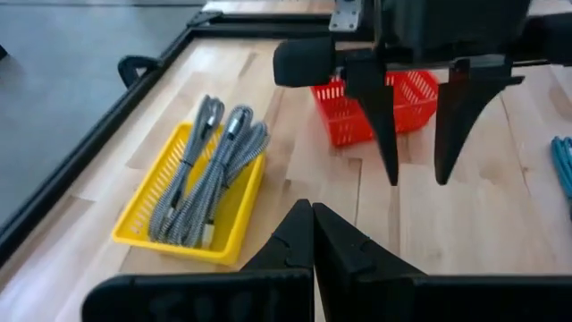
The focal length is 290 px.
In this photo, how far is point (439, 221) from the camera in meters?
0.302

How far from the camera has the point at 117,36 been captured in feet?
9.170

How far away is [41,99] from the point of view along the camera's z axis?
87.44 inches

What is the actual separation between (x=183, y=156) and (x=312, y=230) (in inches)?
10.37

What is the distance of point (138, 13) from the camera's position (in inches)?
121.25

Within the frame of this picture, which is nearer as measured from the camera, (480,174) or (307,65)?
(307,65)

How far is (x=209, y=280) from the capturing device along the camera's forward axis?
3.5 centimetres

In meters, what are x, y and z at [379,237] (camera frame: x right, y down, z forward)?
(0.092, 0.074, 0.292)

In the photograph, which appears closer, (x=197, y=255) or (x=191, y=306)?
(x=191, y=306)

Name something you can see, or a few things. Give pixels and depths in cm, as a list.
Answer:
- yellow basket (162, 182): 31.6 cm

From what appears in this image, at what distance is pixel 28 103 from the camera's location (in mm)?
2208

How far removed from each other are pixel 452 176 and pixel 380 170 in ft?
0.273

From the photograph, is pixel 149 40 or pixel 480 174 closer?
pixel 480 174

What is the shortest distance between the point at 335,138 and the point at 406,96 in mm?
149

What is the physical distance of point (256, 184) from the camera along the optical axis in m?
0.320

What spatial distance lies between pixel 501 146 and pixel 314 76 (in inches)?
12.66

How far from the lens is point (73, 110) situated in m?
2.109

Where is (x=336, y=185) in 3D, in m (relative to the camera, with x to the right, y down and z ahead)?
(0.057, 0.025, 0.344)
